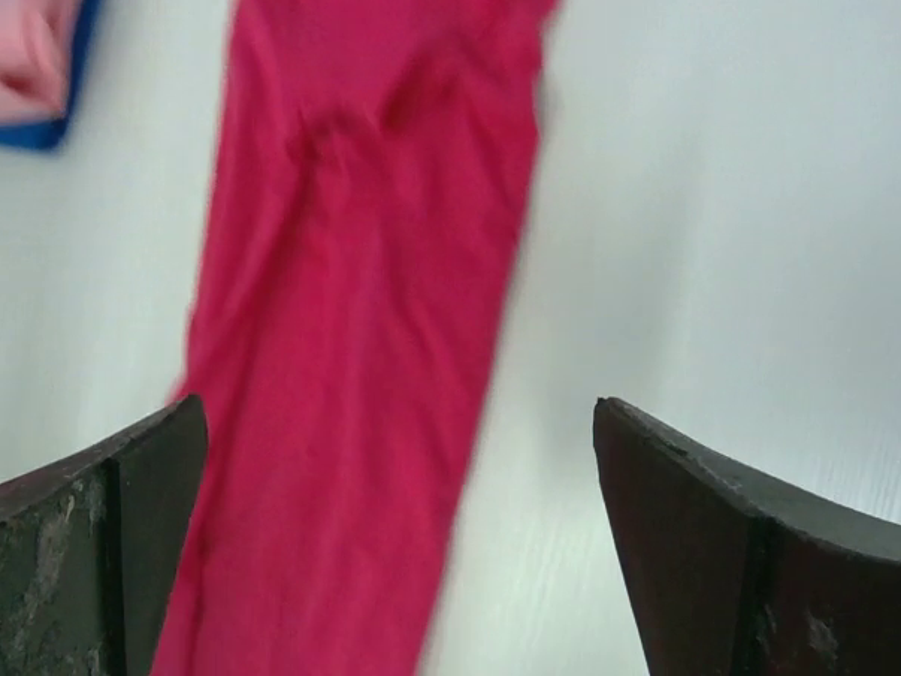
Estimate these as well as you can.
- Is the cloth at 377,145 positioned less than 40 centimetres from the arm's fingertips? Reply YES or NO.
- YES.
